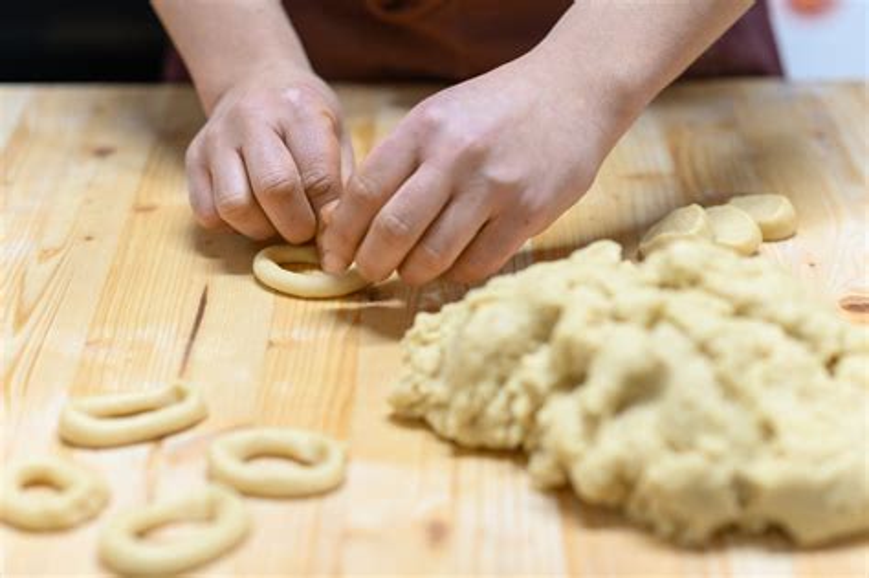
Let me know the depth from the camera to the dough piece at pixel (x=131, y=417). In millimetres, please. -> 1027
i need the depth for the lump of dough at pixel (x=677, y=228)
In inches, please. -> 45.2
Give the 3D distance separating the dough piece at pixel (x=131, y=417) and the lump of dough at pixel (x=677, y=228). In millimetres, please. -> 322
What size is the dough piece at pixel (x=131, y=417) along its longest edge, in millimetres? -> 71
